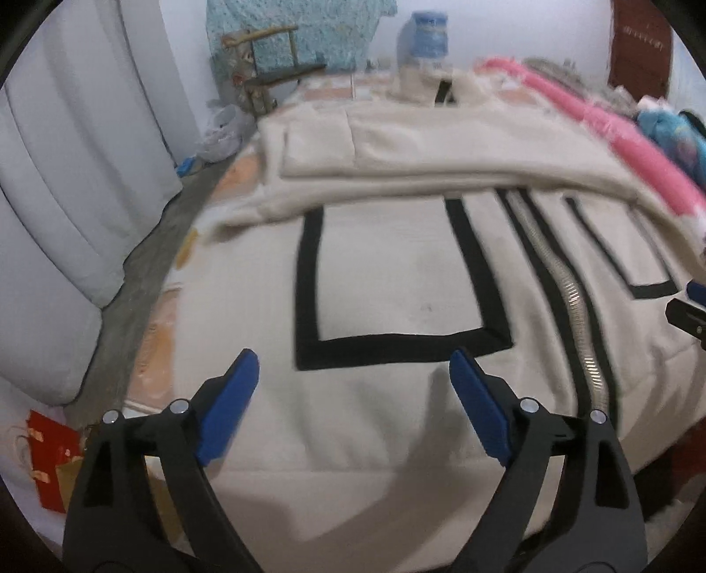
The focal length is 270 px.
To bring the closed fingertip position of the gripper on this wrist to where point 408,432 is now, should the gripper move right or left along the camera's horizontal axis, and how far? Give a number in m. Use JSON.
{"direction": "right", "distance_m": 0.024}

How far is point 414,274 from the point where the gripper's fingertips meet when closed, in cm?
5.6

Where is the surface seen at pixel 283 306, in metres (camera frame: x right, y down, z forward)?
(-0.039, 0.014, 0.149)

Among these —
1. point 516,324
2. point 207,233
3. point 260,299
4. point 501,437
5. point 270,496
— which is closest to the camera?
point 501,437

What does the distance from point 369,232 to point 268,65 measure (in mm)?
2067

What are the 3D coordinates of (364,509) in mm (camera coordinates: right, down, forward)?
(5, 103, 91)

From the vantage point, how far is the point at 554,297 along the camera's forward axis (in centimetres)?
13.1

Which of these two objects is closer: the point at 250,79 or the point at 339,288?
the point at 339,288

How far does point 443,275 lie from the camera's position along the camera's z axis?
15.1 centimetres

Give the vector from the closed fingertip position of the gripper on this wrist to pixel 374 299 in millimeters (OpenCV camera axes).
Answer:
(11, -25, 14)

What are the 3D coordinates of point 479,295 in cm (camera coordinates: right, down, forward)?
(6.9, 0.8, 14.0)

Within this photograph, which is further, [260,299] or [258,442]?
[260,299]

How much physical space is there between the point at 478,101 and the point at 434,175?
0.231m

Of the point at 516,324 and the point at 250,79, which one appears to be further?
the point at 250,79

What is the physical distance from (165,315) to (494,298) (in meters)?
0.215

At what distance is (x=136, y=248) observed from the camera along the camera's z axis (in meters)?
1.002

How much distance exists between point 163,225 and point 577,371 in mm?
1455

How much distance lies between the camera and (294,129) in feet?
0.811

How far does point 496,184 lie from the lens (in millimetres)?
190

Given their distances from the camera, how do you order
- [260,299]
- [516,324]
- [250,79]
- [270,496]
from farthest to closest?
1. [250,79]
2. [260,299]
3. [516,324]
4. [270,496]

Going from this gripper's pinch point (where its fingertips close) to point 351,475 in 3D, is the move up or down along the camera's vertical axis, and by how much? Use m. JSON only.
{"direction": "down", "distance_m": 0.053}

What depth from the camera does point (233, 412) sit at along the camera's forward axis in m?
0.082

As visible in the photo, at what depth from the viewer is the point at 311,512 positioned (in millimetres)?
91

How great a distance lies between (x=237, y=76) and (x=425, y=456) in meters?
2.035

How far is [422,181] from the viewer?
0.631 ft

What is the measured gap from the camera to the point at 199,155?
4.350ft

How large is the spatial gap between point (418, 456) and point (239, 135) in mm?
1709
